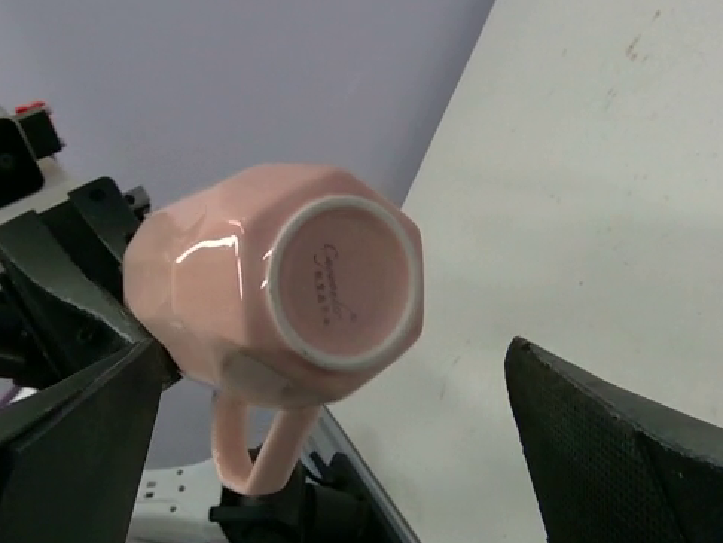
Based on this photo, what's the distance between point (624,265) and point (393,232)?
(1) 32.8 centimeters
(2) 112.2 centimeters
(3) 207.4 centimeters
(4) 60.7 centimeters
(1)
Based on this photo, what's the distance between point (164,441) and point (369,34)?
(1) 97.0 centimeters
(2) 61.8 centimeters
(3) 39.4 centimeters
(2)
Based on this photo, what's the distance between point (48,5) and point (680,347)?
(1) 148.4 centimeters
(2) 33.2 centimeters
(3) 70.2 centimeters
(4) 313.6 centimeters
(3)
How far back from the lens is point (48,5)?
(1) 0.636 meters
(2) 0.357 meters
(1)
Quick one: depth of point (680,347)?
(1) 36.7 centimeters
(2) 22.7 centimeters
(1)
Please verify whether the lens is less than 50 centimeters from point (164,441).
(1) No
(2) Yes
(1)
